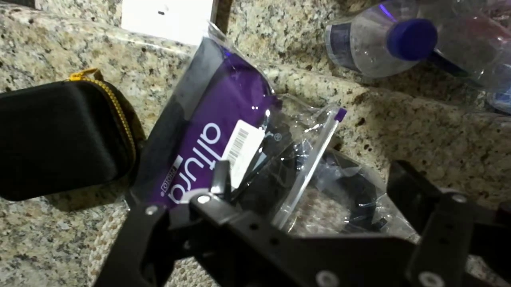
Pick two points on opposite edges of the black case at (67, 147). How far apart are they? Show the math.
True span ≈ 9.4 cm
Opposite edges: (55, 82), (76, 188)
Span in the image = √((76 - 55)² + (188 - 82)²) = 108 px
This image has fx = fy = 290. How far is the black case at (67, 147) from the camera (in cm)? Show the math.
Depth = focal length · true span / span in the image = 290 · 9.4 / 108 = 25.2 cm
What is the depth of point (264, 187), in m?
0.244
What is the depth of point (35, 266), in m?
0.363
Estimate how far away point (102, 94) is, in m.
0.251
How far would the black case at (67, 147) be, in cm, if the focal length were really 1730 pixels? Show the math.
Depth = focal length · true span / span in the image = 1730 · 9.4 / 108 = 150.6 cm
